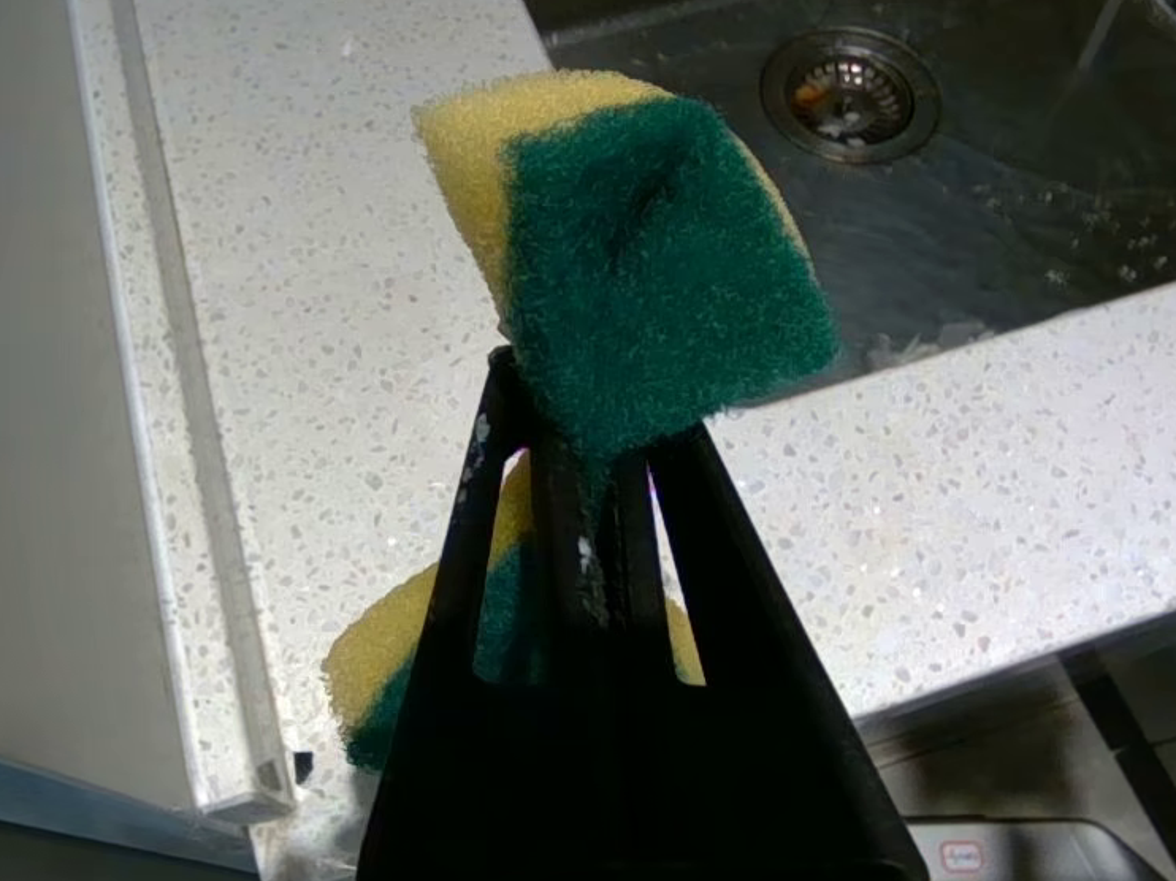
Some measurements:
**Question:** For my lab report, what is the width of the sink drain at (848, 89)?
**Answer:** 11.8 cm

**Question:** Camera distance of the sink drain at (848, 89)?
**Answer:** 69.6 cm

